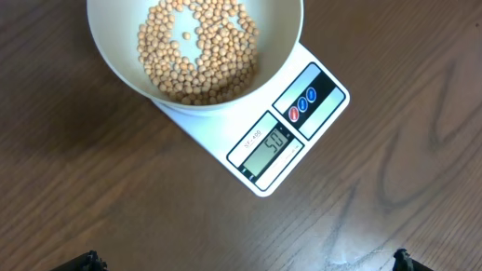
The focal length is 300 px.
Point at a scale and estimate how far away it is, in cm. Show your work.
Pixel: (259, 138)
Opposite edges: (209, 151), (303, 46)
Apparent span = √((303 - 209)² + (151 - 46)²) = 141 px
Real span ≈ 15.0 cm
Distance from the camera = focal length · real span / apparent span = 300 · 15.0 / 141 = 31.9 cm
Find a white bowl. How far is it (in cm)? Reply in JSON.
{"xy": [115, 15], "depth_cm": 25.1}
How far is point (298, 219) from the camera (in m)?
0.332
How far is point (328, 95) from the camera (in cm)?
32.8
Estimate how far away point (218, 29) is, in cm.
29.4
